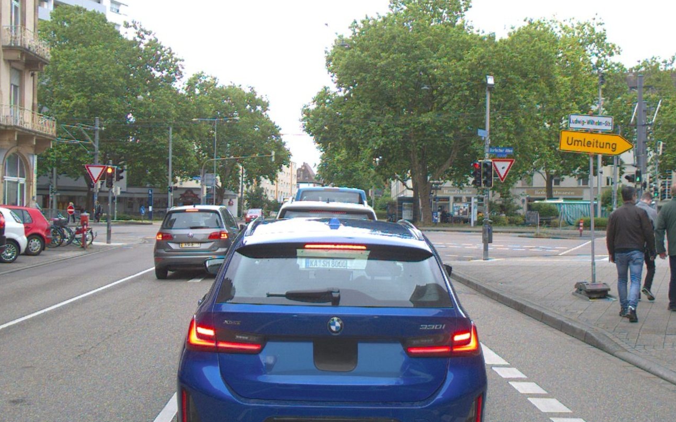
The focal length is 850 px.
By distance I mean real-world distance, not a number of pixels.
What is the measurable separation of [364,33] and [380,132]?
10.8 metres

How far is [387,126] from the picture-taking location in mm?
69052

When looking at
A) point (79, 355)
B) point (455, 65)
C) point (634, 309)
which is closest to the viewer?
point (79, 355)

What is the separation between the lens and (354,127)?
69.7 meters

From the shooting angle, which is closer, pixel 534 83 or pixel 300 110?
pixel 534 83

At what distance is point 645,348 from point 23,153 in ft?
122

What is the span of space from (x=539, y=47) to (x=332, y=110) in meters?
17.8

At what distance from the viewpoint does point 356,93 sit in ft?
248

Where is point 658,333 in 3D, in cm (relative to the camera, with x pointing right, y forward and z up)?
(387, 1023, -141)

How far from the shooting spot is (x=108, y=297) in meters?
15.1

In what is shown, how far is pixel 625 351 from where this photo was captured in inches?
379

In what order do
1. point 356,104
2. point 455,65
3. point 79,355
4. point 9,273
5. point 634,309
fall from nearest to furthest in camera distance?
point 79,355 → point 634,309 → point 9,273 → point 455,65 → point 356,104

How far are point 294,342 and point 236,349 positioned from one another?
31cm

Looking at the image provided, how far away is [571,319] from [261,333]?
26.8 feet

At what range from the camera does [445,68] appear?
220ft

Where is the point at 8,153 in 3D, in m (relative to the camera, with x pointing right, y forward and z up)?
(-15.24, 39.44, 2.52)

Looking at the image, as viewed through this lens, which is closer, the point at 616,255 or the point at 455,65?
the point at 616,255

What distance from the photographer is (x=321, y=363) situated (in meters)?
4.29

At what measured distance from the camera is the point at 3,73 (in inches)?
1535

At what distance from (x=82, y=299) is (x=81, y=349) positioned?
5461 millimetres

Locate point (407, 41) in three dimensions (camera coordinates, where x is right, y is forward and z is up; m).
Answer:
(5.77, 69.99, 13.32)

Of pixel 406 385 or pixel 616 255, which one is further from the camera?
pixel 616 255

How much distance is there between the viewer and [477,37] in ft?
223
